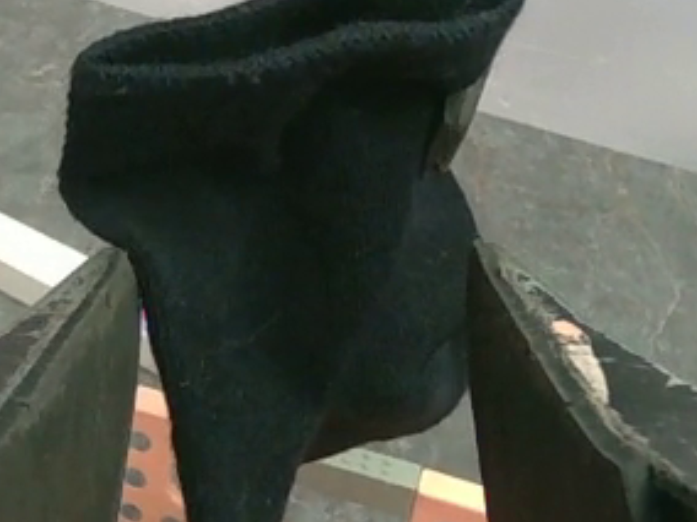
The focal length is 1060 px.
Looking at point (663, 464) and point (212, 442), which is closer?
point (663, 464)

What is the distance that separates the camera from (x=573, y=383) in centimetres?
9.7

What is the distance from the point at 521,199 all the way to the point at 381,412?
19.58 inches

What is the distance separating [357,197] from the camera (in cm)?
15.3

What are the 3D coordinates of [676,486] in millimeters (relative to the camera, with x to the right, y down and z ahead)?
(21, 14, 71)

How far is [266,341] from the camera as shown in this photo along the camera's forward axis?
154 mm

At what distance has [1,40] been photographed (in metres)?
0.742

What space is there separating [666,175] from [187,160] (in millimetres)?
644

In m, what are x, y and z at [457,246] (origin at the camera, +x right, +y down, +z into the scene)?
(0.020, -0.003, 0.194)

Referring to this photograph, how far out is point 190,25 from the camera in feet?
0.424

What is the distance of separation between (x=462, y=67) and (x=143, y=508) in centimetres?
25.5

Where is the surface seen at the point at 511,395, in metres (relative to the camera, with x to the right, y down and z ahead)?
(0.017, 0.014, 0.116)

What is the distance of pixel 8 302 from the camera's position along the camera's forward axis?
0.513m

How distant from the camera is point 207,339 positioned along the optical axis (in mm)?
147

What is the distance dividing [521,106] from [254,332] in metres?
0.673

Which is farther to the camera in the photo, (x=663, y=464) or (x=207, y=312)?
(x=207, y=312)

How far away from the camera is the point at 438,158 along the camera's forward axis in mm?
173

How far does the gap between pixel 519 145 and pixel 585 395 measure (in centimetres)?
65.9

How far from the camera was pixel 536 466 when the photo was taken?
0.348 ft
